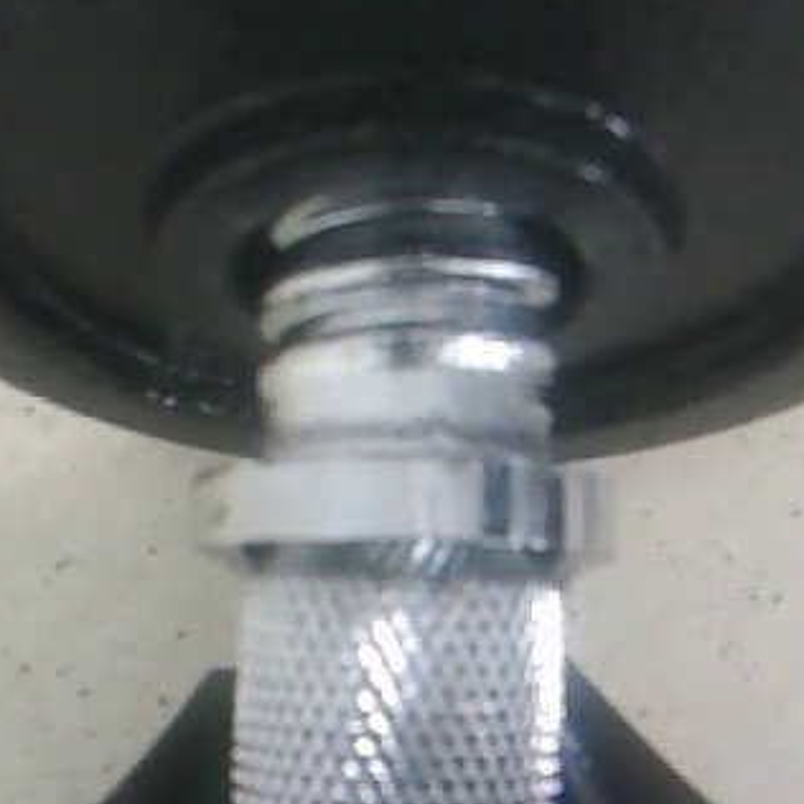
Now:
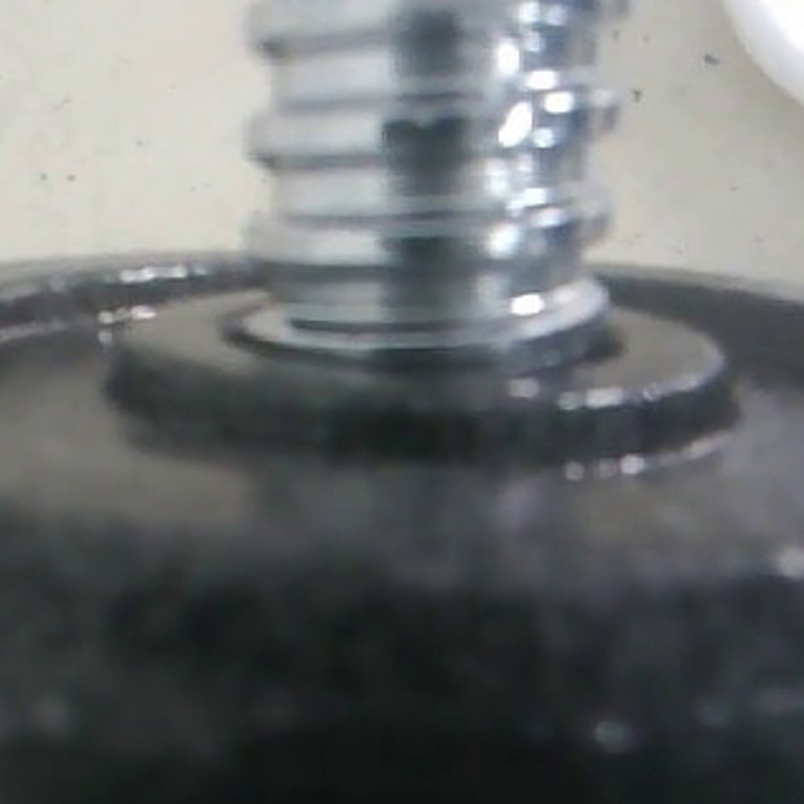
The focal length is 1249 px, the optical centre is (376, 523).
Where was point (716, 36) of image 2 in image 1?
out of view
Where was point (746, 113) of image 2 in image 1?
out of view
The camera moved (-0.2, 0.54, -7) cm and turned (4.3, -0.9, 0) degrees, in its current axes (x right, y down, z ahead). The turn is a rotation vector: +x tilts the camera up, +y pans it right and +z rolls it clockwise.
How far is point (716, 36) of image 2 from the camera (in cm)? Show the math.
Same point in image 1: out of view, so can't triangulate
Depth ~ 22.9 cm
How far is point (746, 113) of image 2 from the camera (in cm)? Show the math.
Same point in image 1: out of view, so can't triangulate
Depth ~ 22.6 cm
